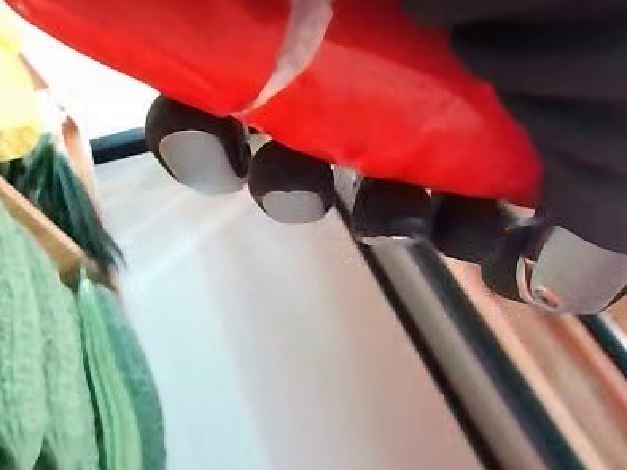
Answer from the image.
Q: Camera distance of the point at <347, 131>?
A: 9.3 centimeters
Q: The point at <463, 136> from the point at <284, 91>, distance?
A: 3.4 centimeters
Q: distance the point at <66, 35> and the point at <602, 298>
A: 11.4 centimeters
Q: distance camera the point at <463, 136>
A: 9.0 centimeters
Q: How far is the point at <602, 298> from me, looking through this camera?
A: 9.9 centimeters
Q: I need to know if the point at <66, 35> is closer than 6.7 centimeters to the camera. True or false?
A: False
